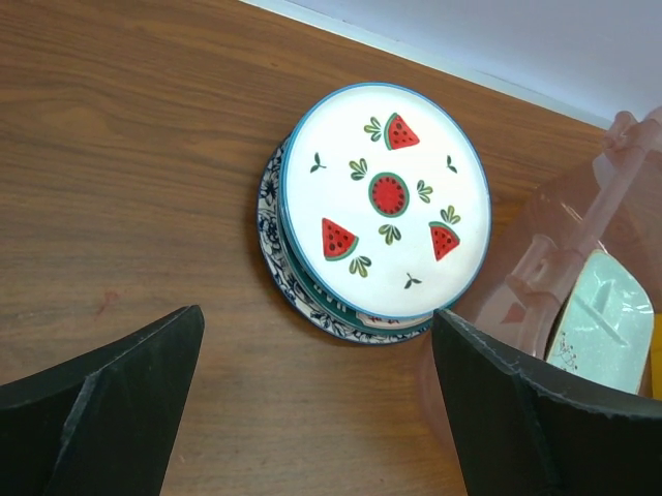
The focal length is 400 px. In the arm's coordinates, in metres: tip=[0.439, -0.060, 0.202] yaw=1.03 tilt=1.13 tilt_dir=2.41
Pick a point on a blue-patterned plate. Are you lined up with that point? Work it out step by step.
Blue-patterned plate: pixel (288, 284)
Where the gripper would land if it went straight down: (232, 337)
Gap right in the picture: about 0.038 m
Gap up in the picture: about 0.042 m
Picture right, in the arm's axes = (cos(yaw), sin(yaw)) = (cos(1.03), sin(1.03)) = (0.515, 0.857)
Picture up, in the arm's axes = (-sin(yaw), cos(yaw)) = (-0.857, 0.515)
Move = gap right * picture right + gap up * picture up = 0.038 * (0.515, 0.857) + 0.042 * (-0.857, 0.515) = (-0.016, 0.054) m
New position = tip + move = (0.439, -0.060) + (-0.016, 0.054) = (0.423, -0.006) m
Length of the move = sqrt((-0.016)^2 + 0.054^2) = 0.056 m
Lined up (within 0.02 m)? 0.056 >= 0.02, so no
